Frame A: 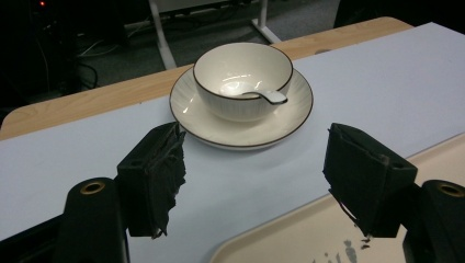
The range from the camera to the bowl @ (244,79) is 320 mm.
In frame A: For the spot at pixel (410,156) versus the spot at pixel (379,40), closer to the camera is the spot at pixel (410,156).
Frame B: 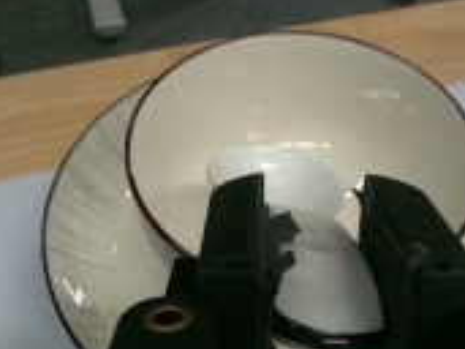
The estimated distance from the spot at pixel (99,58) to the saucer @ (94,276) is 1199 mm.
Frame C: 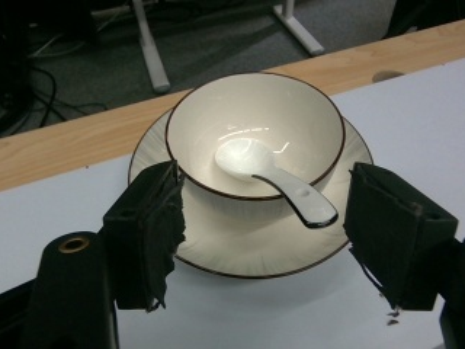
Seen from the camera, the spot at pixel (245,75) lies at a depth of 235 mm.
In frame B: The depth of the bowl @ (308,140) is 236 mm.
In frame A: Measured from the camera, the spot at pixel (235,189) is 250 mm away.
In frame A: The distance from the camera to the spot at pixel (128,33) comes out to 1837 mm.
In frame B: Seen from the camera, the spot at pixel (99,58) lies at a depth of 1351 mm.
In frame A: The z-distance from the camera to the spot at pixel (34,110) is 372 mm.
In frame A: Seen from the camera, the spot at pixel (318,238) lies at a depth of 212 mm.
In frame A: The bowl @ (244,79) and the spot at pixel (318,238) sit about 207 mm from each other.
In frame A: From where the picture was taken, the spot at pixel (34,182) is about 262 mm away.
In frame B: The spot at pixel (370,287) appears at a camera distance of 94 mm.
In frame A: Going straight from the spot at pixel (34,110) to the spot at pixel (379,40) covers 609 mm.
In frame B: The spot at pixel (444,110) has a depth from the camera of 204 mm.
